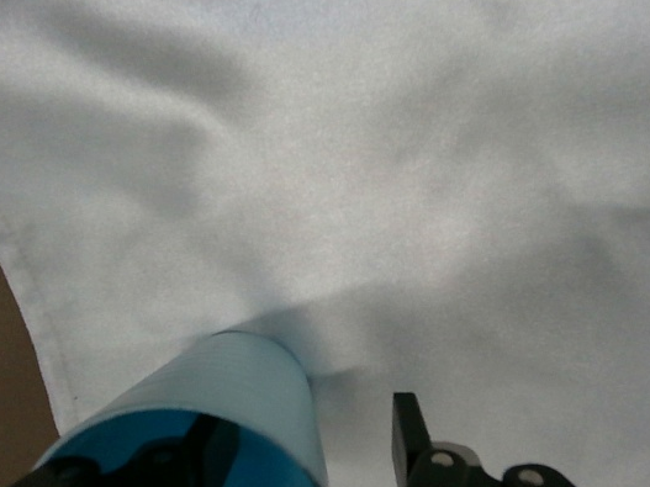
Depth of the blue cup located at (257, 393) from the viewer (centimeters)? Answer in JSON. -> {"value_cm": 13.2}
Estimate the real-world distance between the blue cup located at (257, 393) and the spot at (530, 84). Measure in centimeters. Answer in JSON. -> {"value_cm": 13.7}
How much is the distance from the spot at (243, 289) to the spot at (407, 206) (centimeters)? Answer in JSON. -> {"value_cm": 7.1}
how much farther is the spot at (77, 343) compared to the spot at (285, 17)
Measure in centimeters. Answer in JSON. -> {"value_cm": 3.4}
Between the spot at (295, 258) and the spot at (373, 70), how far is it (centimeters)? Answer in JSON. -> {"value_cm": 7.4}
Can you tell how far the spot at (530, 84) is from the camera (centimeters)? Answer in JSON. -> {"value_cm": 16.5}
How far is the spot at (285, 17) away from the spot at (77, 343) (centimeters)? Answer in JSON. -> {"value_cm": 15.2}
